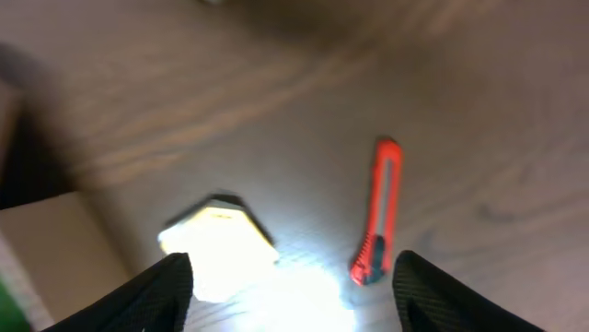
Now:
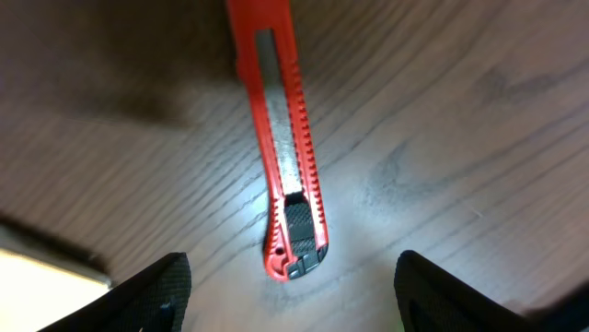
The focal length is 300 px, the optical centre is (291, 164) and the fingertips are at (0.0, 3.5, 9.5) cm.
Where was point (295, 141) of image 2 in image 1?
[387, 209]
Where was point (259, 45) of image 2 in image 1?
[385, 164]
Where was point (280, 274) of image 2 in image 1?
[357, 280]
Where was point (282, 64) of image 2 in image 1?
[392, 174]
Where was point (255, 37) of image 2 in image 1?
[385, 161]
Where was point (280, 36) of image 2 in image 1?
[394, 164]
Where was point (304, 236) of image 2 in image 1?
[377, 260]
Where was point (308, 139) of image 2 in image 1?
[394, 210]
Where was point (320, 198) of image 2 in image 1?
[390, 242]
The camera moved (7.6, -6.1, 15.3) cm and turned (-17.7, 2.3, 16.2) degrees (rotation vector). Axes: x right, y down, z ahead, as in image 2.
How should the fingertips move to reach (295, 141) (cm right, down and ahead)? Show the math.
Same point in image 1: (387, 209)
Lens distortion: small
Corrected for the turn = (387, 209) rotated by (17.7, -2.3, -16.2) degrees = (371, 90)
Disparity in x = 371 - 295 = 76 px
Pixels from centre = 371 - 291 = 80 px
Depth = (focal length * move right - pixels from centre * move ahead) / disparity = (300 * 7.6 - 80 * 15.3) / 76 = (2280 - 1224) / 76 = 1056 / 76 = 13.9 cm
Right of the camera = (x - centre x) * depth / focal length = (295 - 291) * 13.9 / 300 = 0.2 cm
Down from the camera = (y - centre y) * depth / focal length = (141 - 164) * 13.9 / 300 = -1.1 cm
Offset = (right, down, depth) - fingertips = (0.2, -1.1, 13.9) - (0.0, 3.5, 9.5) = (0.2, -4.6, 4.4) cm
Between the fingers? no
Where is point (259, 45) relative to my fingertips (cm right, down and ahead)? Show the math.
Same point in image 1: (385, 164)
Lens distortion: small
Corrected for the turn = (385, 164) rotated by (17.7, -2.3, -16.2) degrees = (360, 43)
Disparity in x = 360 - 259 = 101 px
Pixels from centre = 360 - 291 = 69 px
Depth = (focal length * move right - pixels from centre * move ahead) / disparity = (300 * 7.6 - 69 * 15.3) / 101 = (2280 - 1055.7) / 101 = 1224.3 / 101 = 12.1 cm
Right of the camera = (x - centre x) * depth / focal length = (259 - 291) * 12.1 / 300 = -1.3 cm
Down from the camera = (y - centre y) * depth / focal length = (45 - 164) * 12.1 / 300 = -4.8 cm
Offset = (right, down, depth) - fingertips = (-1.3, -4.8, 12.1) - (0.0, 3.5, 9.5) = (-1.3, -8.3, 2.6) cm
Between the fingers? no
